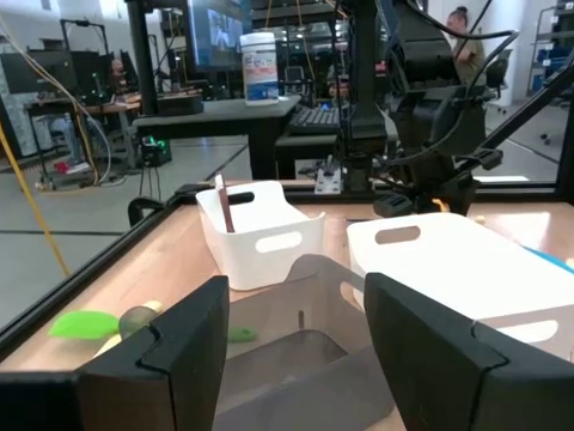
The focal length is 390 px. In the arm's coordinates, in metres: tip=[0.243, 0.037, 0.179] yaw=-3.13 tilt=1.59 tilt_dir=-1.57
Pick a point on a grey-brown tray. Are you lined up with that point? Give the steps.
Grey-brown tray: pixel (289, 366)
Spot straight below the gripper: below the picture
Offset right in the picture ≈ 0.005 m
Offset up in the picture ≈ 0.191 m
Picture right, in the arm's axes = (cos(yaw), sin(yaw)) = (cos(-3.13), sin(-3.13)) = (-1.000, -0.012)
Picture up, in the arm's axes = (-sin(yaw), cos(yaw)) = (0.012, -1.000)
Move = offset right * picture right + offset up * picture up = 0.005 * (-1.000, -0.012) + 0.191 * (0.012, -1.000) = (-0.003, -0.191) m
Goal = tip + move = (0.243, 0.037) + (-0.003, -0.191) = (0.240, -0.154) m
Distance to move = sqrt((-0.003)^2 + (-0.191)^2) = 0.191 m
Lined up (within 0.02 m)? 0.191 >= 0.02, so no
